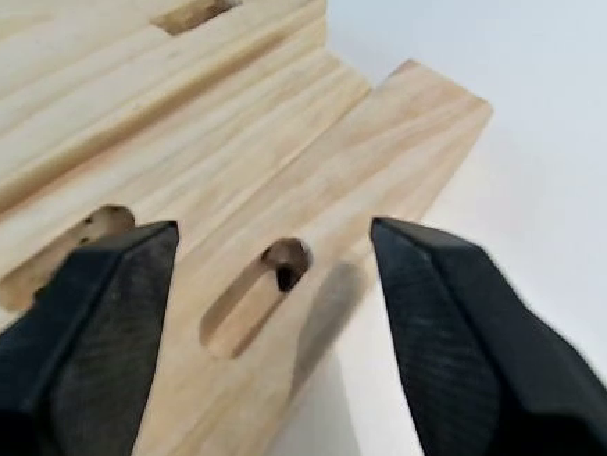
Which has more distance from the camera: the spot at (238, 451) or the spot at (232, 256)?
spot at (232, 256)
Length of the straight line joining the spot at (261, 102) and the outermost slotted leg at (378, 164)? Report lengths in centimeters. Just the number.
4.2
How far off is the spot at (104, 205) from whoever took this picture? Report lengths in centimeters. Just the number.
9.9
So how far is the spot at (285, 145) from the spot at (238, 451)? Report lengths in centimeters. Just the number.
8.1
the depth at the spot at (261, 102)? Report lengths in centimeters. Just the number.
13.3
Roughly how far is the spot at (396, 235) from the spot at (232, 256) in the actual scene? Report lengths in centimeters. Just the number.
3.8
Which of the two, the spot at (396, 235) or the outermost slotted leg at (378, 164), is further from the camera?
outermost slotted leg at (378, 164)
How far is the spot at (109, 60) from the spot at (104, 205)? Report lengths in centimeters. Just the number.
5.4
